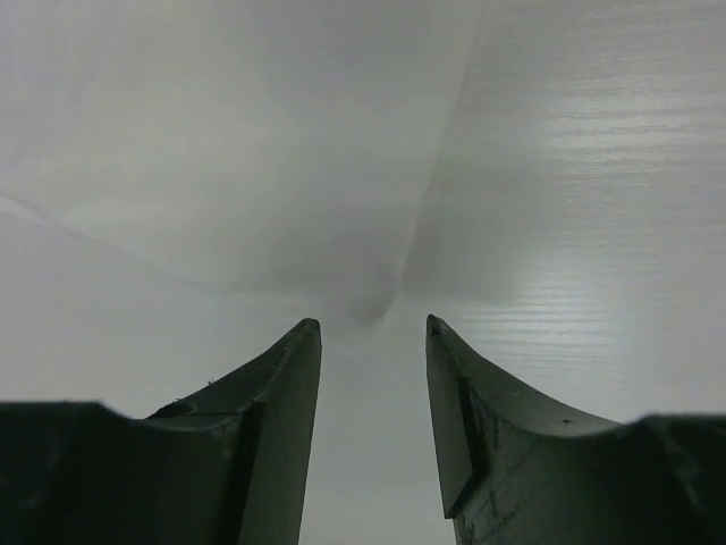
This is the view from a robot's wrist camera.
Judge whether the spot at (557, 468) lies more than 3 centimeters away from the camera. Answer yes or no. Yes
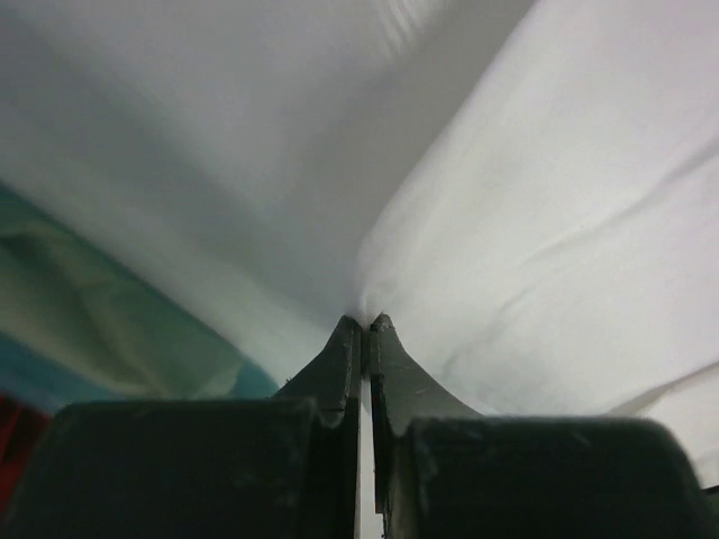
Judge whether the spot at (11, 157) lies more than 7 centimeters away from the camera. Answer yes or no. Yes
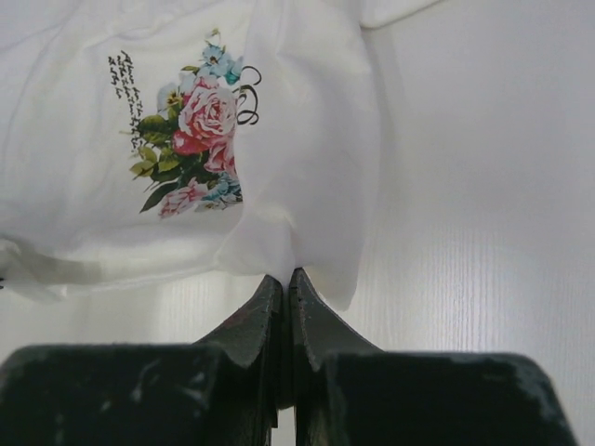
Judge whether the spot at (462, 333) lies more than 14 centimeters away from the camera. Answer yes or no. Yes
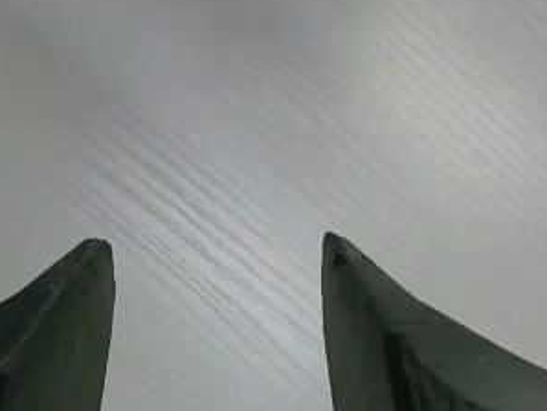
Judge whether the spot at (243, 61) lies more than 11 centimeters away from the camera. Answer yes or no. Yes
